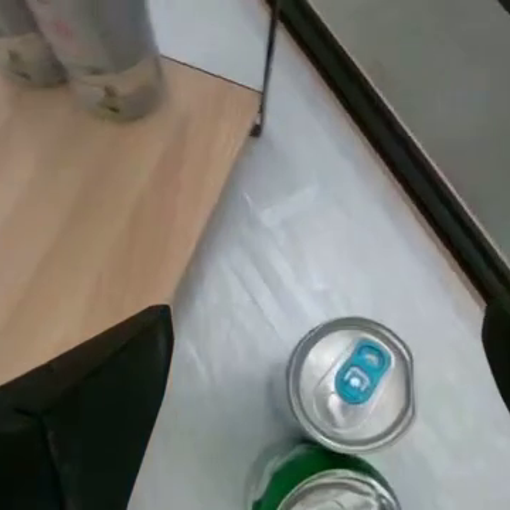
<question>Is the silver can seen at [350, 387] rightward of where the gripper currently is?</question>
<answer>Yes</answer>
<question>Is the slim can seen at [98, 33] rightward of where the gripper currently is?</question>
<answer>No</answer>
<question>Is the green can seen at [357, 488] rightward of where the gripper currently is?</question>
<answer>Yes</answer>
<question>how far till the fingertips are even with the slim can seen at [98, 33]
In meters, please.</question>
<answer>0.149 m</answer>
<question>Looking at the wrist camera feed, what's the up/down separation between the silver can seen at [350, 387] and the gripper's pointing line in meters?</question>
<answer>Down 0.053 m</answer>
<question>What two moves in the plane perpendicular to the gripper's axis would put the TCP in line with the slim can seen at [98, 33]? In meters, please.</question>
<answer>Left 0.100 m / up 0.079 m</answer>
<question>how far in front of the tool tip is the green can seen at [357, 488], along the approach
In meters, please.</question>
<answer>0.037 m</answer>
